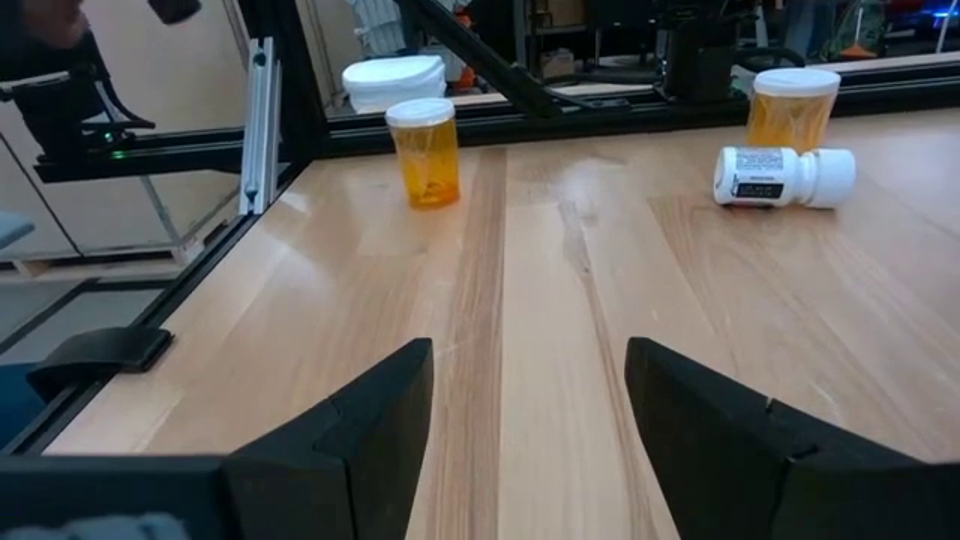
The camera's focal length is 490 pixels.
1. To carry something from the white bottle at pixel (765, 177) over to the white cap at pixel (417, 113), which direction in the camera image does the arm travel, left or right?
left
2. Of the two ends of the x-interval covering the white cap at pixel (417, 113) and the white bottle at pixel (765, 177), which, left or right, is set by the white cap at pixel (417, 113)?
left
